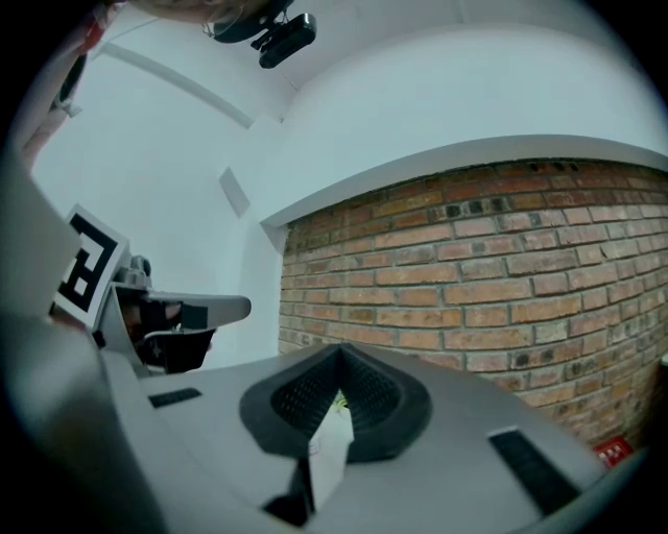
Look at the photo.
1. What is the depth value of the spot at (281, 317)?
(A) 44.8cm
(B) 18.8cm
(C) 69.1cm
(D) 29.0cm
C
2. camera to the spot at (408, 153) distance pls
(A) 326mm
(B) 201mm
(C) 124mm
A
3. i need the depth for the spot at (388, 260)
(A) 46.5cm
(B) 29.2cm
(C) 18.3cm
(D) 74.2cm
A
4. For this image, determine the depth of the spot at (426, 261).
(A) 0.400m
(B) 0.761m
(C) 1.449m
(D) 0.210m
A
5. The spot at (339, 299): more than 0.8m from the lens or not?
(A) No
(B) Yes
A
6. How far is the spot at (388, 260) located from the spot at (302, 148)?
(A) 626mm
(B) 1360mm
A
